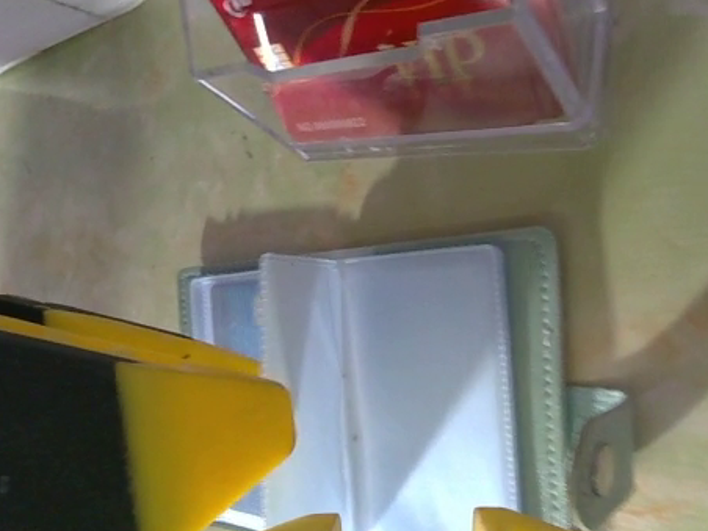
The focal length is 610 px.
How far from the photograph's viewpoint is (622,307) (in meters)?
0.14

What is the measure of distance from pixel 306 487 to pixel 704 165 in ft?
0.50

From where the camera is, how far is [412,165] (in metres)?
0.18

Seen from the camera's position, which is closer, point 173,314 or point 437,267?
point 437,267

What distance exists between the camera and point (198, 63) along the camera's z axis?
0.25 m

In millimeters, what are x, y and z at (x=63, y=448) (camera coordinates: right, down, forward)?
(-46, 29, 98)

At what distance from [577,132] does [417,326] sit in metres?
0.07

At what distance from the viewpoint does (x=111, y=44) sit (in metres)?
0.30

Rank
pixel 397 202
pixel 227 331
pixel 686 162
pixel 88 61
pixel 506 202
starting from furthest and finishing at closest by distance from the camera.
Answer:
pixel 88 61 > pixel 227 331 > pixel 397 202 > pixel 506 202 > pixel 686 162

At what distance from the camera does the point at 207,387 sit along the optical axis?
11.1 centimetres

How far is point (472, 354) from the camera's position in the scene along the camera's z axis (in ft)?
0.53

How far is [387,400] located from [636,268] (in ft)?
0.26

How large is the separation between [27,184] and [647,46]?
0.34 meters

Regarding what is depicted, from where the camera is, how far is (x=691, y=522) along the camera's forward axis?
0.13 metres

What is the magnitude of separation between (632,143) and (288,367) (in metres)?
0.11

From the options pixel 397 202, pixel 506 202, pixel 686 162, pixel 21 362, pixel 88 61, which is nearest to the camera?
pixel 21 362

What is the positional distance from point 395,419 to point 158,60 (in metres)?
0.19

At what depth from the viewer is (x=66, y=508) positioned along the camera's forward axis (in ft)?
0.32

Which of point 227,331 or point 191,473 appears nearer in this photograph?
point 191,473

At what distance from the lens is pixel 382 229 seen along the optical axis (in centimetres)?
19.3

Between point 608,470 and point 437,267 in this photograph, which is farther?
point 437,267

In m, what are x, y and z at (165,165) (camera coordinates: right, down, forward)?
(-0.080, -0.043, 0.270)

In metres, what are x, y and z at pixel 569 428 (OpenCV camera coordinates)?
(0.054, 0.041, 0.148)
